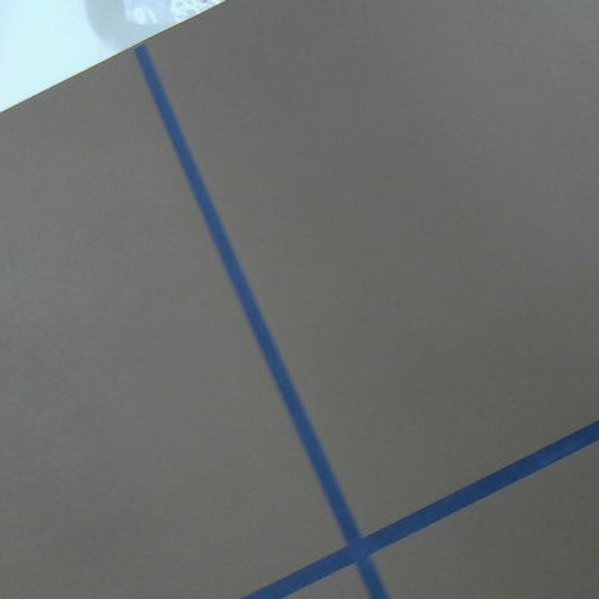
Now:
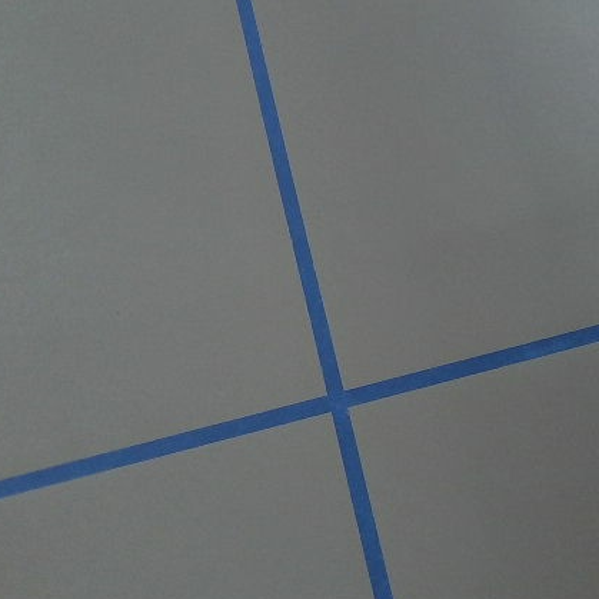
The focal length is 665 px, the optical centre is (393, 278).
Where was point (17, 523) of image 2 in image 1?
out of view
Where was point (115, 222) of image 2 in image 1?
[113, 414]
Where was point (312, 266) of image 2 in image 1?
[307, 417]
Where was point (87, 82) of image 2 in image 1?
[65, 281]
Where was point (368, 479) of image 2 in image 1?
out of view
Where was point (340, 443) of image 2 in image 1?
[370, 596]
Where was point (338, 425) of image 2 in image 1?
[364, 574]
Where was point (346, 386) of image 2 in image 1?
[364, 533]
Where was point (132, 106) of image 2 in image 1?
[109, 295]
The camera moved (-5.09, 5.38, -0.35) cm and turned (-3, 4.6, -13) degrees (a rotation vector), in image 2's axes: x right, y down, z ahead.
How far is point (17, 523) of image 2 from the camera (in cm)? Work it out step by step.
In image 1: out of view, so can't triangulate
Estimated depth ≈ 37.4 cm
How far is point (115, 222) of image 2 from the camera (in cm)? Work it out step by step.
In image 1: (113, 414)
Lens distortion: small
Without the rotation = (113, 414) rotated by (3, -4.6, 13) degrees = (30, 309)
Disparity in y = 309 - 222 = 87 px
Pixels from centre = 309 - 278 = 31 px
Depth = (focal length · move down - pixels from centre · move ahead) / disparity = (665 · 5.38 - 31 · (-0.35)) / 87 = (3577.7 - (-10.85)) / 87 = 3588.55 / 87 = 41.2 cm
